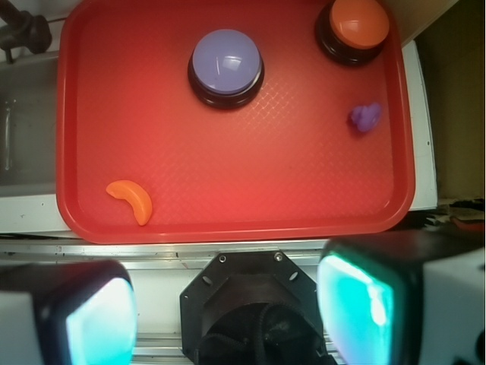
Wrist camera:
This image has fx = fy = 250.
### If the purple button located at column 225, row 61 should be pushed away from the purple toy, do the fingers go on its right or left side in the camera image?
right

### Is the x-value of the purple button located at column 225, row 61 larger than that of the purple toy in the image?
no

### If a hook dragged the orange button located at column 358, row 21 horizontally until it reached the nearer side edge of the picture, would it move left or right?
right

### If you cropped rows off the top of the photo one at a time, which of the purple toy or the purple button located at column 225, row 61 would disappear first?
the purple button

